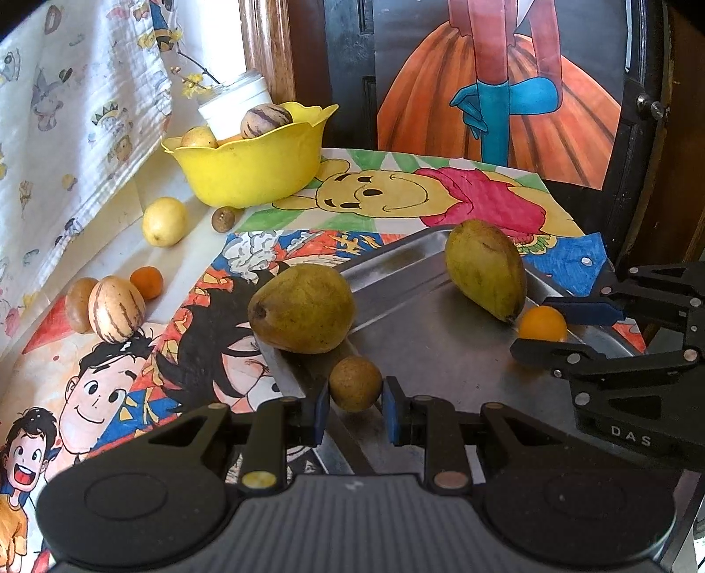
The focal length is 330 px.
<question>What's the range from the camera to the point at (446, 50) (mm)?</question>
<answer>About 494 mm</answer>
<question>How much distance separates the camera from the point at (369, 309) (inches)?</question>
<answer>About 9 in</answer>
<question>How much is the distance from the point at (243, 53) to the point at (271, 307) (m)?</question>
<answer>About 0.46 m</answer>
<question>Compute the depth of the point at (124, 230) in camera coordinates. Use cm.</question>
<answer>About 31 cm</answer>
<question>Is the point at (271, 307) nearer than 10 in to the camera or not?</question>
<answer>Yes</answer>
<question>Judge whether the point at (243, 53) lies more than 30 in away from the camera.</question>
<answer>No</answer>
